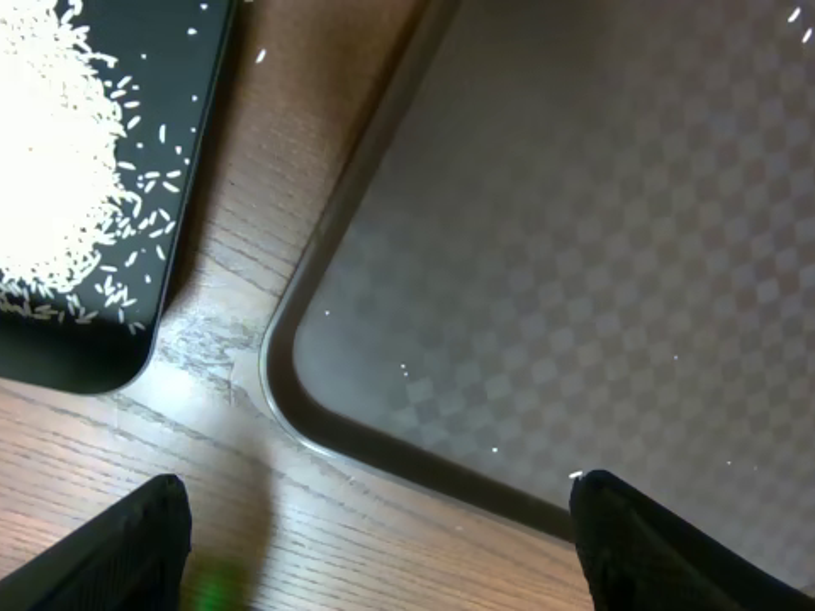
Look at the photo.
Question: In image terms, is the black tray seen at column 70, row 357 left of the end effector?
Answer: yes

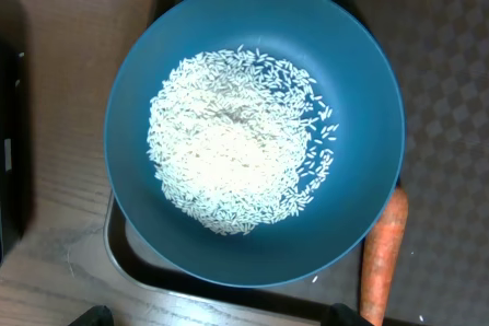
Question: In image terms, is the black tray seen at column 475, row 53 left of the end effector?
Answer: no

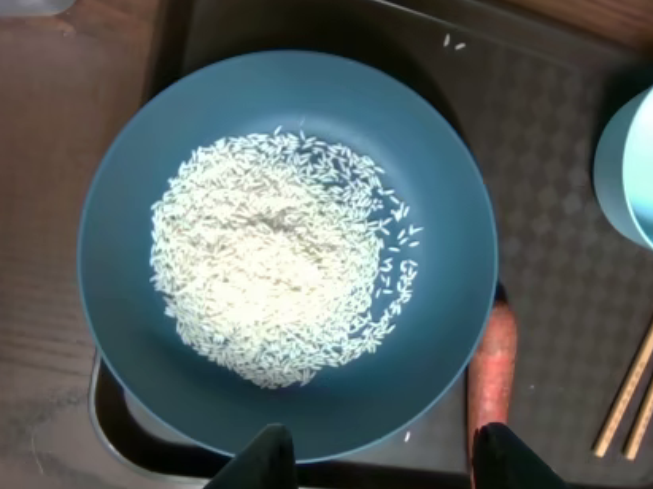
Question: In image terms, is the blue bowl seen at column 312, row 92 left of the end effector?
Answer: yes

